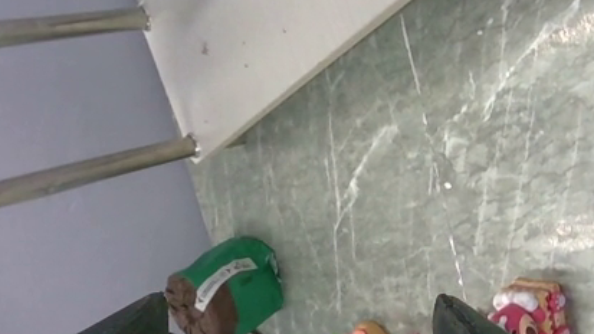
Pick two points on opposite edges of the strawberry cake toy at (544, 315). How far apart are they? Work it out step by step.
Actual span ~ 5.6 cm
Endpoints: (503, 290), (570, 331)
Apparent span = sqrt((570 - 503)**2 + (331 - 290)**2) = 79 px
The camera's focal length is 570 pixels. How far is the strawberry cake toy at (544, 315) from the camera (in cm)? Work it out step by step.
Distance from the camera = focal length * actual span / apparent span = 570 * 5.6 / 79 = 40.4 cm
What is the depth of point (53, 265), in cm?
79.8
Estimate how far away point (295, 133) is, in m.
0.61
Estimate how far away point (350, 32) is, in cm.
39.9
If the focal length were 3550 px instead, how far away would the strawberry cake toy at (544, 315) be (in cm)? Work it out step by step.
Distance from the camera = focal length * actual span / apparent span = 3550 * 5.6 / 79 = 251.6 cm
